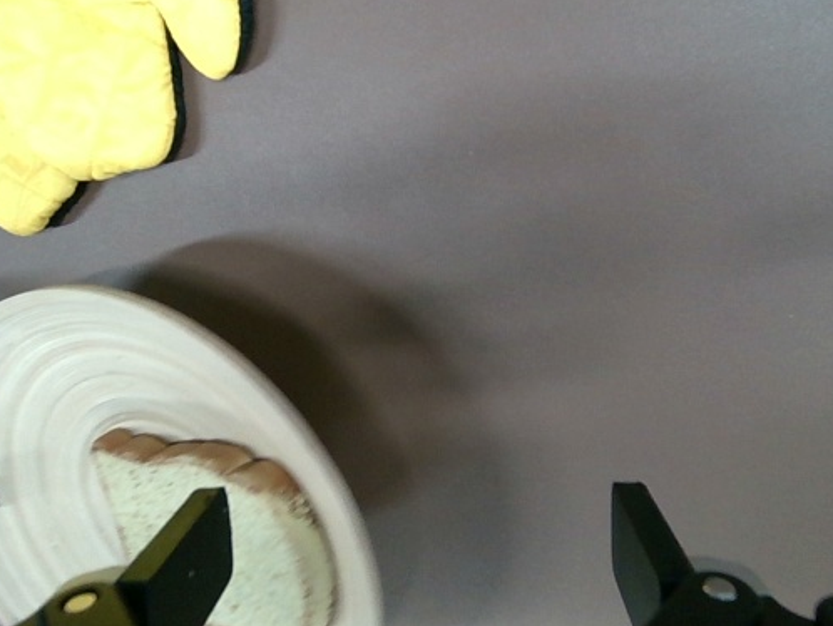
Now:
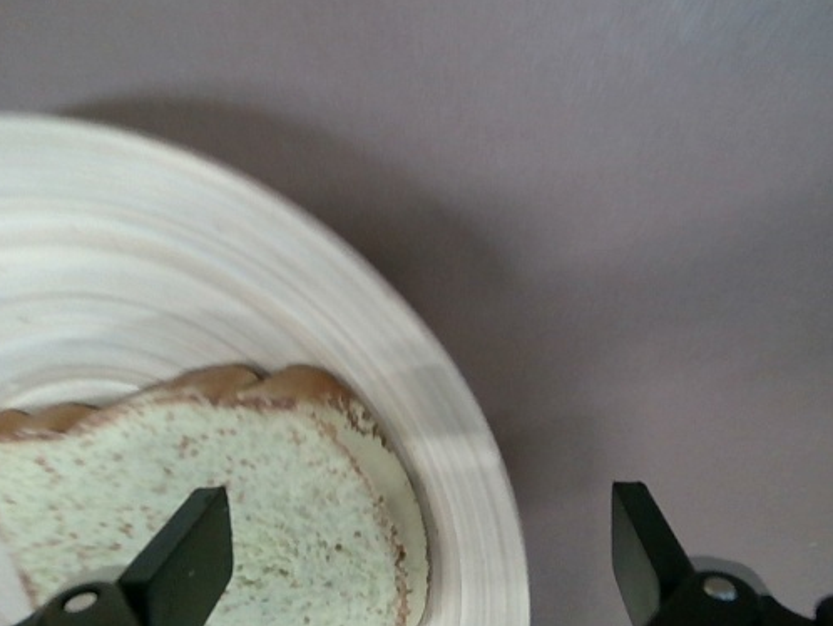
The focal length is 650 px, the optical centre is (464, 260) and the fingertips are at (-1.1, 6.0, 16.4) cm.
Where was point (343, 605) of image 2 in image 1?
[278, 607]
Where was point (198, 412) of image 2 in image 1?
[211, 476]
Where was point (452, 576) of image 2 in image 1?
[344, 608]
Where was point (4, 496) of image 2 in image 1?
[112, 484]
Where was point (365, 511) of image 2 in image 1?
[291, 562]
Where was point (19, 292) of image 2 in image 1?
[128, 370]
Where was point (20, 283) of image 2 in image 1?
[130, 366]
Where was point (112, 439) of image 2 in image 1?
[168, 474]
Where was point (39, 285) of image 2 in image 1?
[139, 370]
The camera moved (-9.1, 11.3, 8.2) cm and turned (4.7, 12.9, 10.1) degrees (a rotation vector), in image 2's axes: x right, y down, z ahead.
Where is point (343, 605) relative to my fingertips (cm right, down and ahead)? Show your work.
Match in image 1: (278, 607)
Lens distortion: small
Corrected for the turn = (278, 607) rotated by (-4.7, -12.9, -10.1) degrees = (173, 760)
Disparity in x = 173 - 343 = -170 px
Pixels from centre = 173 - 464 = -291 px
Depth = (focal length · move right - pixels from centre · move ahead) / disparity = (650 · (-9.1) - (-291) · 8.2) / (-170) = (-5915 - (-2386.2)) / (-170) = -3528.8 / (-170) = 20.8 cm
Right of the camera = (x - centre x) · depth / focal length = (343 - 464) · 20.8 / 650 = -3.9 cm
Down from the camera = (y - centre y) · depth / focal length = (605 - 260) · 20.8 / 650 = 11.0 cm
Offset = (right, down, depth) - fingertips = (-3.9, 11.0, 20.8) - (-1.1, 6.0, 16.4) = (-2.8, 5.0, 4.4) cm
Between the fingers? no
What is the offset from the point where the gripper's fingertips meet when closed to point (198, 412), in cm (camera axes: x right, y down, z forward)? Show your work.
Match in image 1: (211, 476)
Lens distortion: small
Corrected for the turn = (211, 476) rotated by (-4.7, -12.9, -10.1) degrees = (66, 630)
Disparity in y = 630 - 412 = 218 px
Pixels from centre = 630 - 260 = 370 px
Depth = (focal length · move down - pixels from centre · move ahead) / disparity = (650 · 11.3 - 370 · 8.2) / 218 = (7345 - 3034) / 218 = 4311 / 218 = 19.8 cm
Right of the camera = (x - centre x) · depth / focal length = (198 - 464) · 19.8 / 650 = -8.1 cm
Down from the camera = (y - centre y) · depth / focal length = (412 - 260) · 19.8 / 650 = 4.6 cm
Offset = (right, down, depth) - fingertips = (-8.1, 4.6, 19.8) - (-1.1, 6.0, 16.4) = (-7.0, -1.4, 3.4) cm
Between the fingers? no
